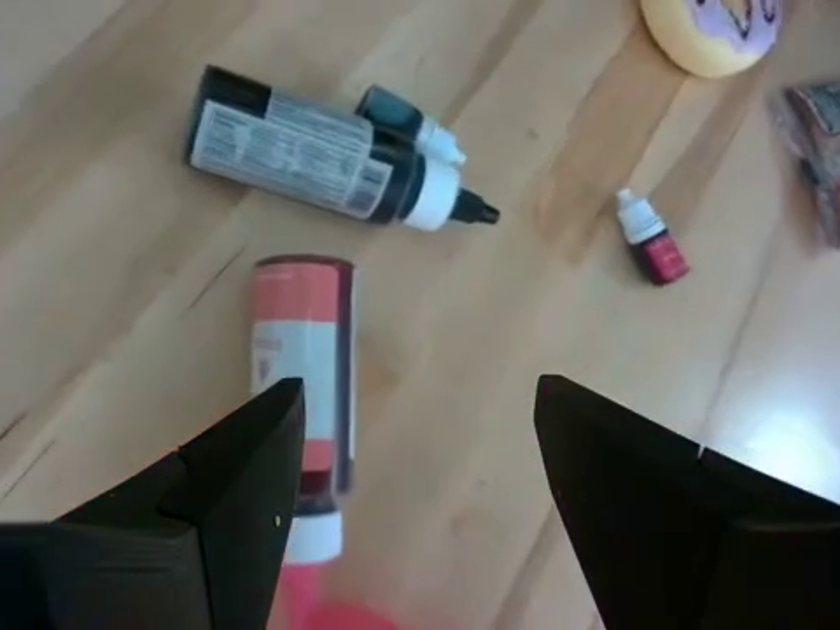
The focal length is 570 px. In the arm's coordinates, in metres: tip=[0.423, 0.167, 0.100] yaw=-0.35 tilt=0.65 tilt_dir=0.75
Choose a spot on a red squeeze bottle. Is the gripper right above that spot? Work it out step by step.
Red squeeze bottle: at (296, 301)
Spot straight below the gripper: (335, 419)
Error right in the image ≈ -0.014 m
Error up in the image ≈ 0.036 m
Image right, in the arm's axes = (cos(yaw), sin(yaw)) = (cos(-0.35), sin(-0.35)) = (0.939, -0.343)
Image up, in the arm's axes = (-sin(yaw), cos(yaw)) = (0.343, 0.939)
Move = error right * image right + error up * image up = -0.014 * (0.939, -0.343) + 0.036 * (0.343, 0.939) = (-0.001, 0.039) m
Goal = tip + move = (0.423, 0.167) + (-0.001, 0.039) = (0.422, 0.206) m
Length of the move = sqrt((-0.001)^2 + 0.039^2) = 0.039 m
Lined up (within 0.02 m)? 0.039 >= 0.02, so no
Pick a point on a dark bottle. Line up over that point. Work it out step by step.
Dark bottle: at (322, 154)
Spot straight below the gripper: (335, 419)
Error right in the image ≈ -0.007 m
Error up in the image ≈ 0.087 m
Image right, in the arm's axes = (cos(yaw), sin(yaw)) = (cos(-0.35), sin(-0.35)) = (0.939, -0.343)
Image up, in the arm's axes = (-sin(yaw), cos(yaw)) = (0.343, 0.939)
Move = error right * image right + error up * image up = -0.007 * (0.939, -0.343) + 0.087 * (0.343, 0.939) = (0.023, 0.084) m
Goal = tip + move = (0.423, 0.167) + (0.023, 0.084) = (0.446, 0.251) m
Length of the move = sqrt(0.023^2 + 0.084^2) = 0.087 m
Lined up before moving (within 0.02 m)? 0.087 >= 0.02, so no
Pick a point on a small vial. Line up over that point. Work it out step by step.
Small vial: at (650, 240)
Spot straight below the gripper: (335, 419)
Error right in the image ≈ 0.155 m
Error up in the image ≈ 0.084 m
Image right, in the arm's axes = (cos(yaw), sin(yaw)) = (cos(-0.35), sin(-0.35)) = (0.939, -0.343)
Image up, in the arm's axes = (-sin(yaw), cos(yaw)) = (0.343, 0.939)
Move = error right * image right + error up * image up = 0.155 * (0.939, -0.343) + 0.084 * (0.343, 0.939) = (0.174, 0.026) m
Goal = tip + move = (0.423, 0.167) + (0.174, 0.026) = (0.597, 0.193) m
Length of the move = sqrt(0.174^2 + 0.026^2) = 0.176 m
Lined up before moving (within 0.02 m)? 0.176 >= 0.02, so no
